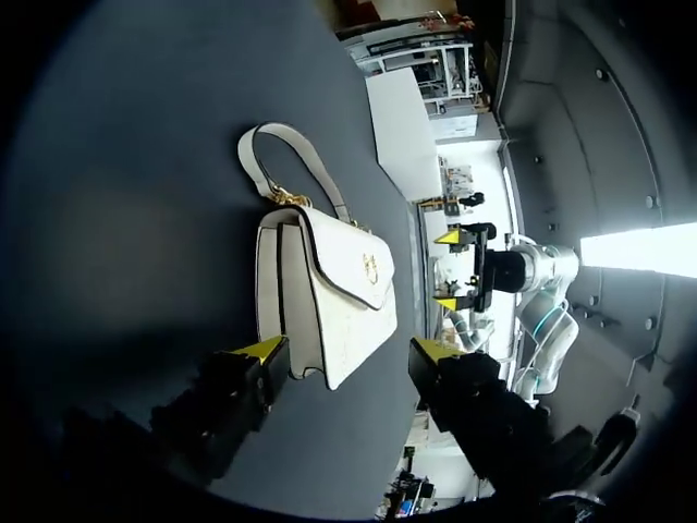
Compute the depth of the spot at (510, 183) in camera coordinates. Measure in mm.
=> 3719 millimeters.
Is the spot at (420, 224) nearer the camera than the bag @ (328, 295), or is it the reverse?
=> The bag @ (328, 295).
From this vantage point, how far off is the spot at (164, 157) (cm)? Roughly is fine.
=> 10 centimeters.
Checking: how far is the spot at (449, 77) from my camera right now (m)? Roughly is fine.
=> 2.45 meters.
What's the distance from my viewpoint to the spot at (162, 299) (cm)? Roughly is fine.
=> 10 centimeters.
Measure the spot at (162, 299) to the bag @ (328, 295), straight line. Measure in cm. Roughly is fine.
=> 11 centimeters.
